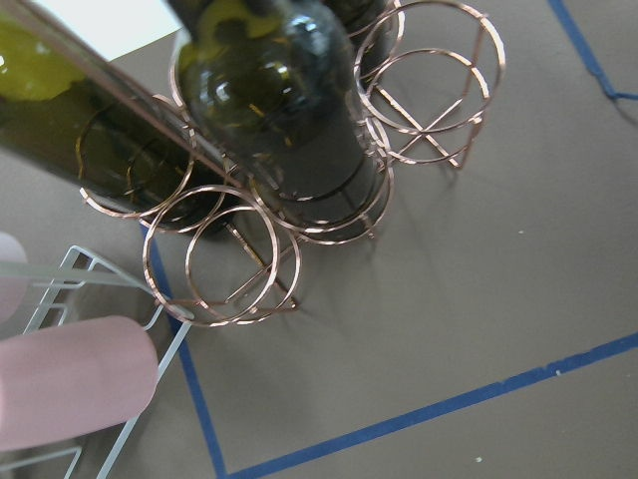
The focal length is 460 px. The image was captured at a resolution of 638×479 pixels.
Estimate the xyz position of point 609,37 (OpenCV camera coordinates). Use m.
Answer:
(0.233, -0.165, 0.370)

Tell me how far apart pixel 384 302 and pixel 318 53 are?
237 millimetres

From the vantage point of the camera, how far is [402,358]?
36.5cm

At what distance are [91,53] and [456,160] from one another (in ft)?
0.90

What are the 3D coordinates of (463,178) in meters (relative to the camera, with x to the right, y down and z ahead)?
(0.116, -0.052, 0.375)

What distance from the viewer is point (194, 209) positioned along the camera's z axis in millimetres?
345

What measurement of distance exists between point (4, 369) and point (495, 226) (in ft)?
1.11

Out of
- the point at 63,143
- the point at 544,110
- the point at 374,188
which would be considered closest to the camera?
the point at 63,143

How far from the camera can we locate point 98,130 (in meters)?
0.24

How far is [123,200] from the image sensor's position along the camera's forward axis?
30.2 cm

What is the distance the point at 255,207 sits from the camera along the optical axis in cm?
28.8

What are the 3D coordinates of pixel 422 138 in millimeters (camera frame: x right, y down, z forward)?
(85, -86, 384)

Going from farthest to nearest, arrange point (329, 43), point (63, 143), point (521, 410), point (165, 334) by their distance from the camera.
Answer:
1. point (165, 334)
2. point (521, 410)
3. point (63, 143)
4. point (329, 43)

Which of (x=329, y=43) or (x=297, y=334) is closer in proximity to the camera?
(x=329, y=43)

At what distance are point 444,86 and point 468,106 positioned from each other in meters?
0.03

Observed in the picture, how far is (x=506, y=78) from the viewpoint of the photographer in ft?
1.25

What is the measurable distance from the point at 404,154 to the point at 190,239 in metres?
0.20

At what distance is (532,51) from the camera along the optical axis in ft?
1.25

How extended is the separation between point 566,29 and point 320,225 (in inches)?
10.60

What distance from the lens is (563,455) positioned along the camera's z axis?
0.34 meters

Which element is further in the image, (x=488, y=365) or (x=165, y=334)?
(x=165, y=334)

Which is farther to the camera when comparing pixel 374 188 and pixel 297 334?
pixel 297 334

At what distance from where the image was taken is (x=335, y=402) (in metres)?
0.37
